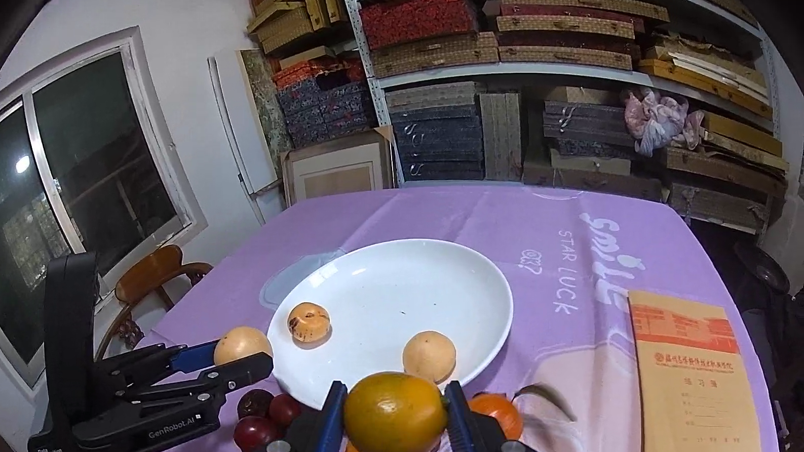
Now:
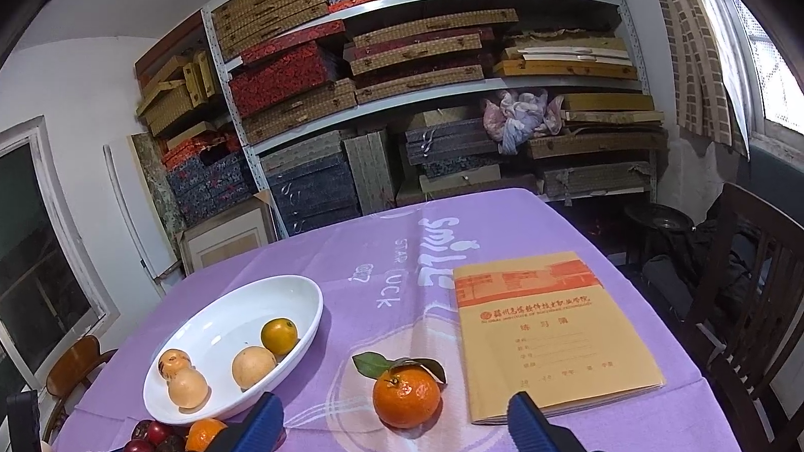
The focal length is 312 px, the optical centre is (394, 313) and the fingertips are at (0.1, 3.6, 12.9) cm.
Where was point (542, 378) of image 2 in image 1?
[697, 439]
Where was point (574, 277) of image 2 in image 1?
[724, 339]
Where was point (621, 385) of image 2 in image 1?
out of view
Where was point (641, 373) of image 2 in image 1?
out of view
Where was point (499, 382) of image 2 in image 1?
[668, 433]
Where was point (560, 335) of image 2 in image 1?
[711, 398]
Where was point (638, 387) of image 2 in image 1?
out of view
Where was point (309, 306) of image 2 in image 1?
[497, 298]
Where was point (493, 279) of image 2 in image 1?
[665, 318]
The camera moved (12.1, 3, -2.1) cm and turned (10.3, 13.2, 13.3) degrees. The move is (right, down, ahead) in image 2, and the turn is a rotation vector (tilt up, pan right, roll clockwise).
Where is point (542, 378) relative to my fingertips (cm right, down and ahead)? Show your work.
Match in image 1: (697, 439)
Lens distortion: too large to triangulate
Depth by eye ≈ 20.4 cm
Right of the camera ≈ 10.7 cm
Down from the camera ≈ 4.7 cm
From the fingertips = (right, down, depth) − fingertips = (10.7, 4.7, 20.4) − (0.1, 3.6, 12.9) = (10.6, 1.1, 7.5) cm
Between the fingers? no
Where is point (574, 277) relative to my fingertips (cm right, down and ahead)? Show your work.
Match in image 1: (724, 339)
Lens distortion: too large to triangulate
Depth by eye ≈ 29.0 cm
Right of the camera ≈ 19.1 cm
Down from the camera ≈ -3.8 cm
From the fingertips = (right, down, depth) − fingertips = (19.1, -3.8, 29.0) − (0.1, 3.6, 12.9) = (19.0, -7.4, 16.1) cm
Between the fingers? no
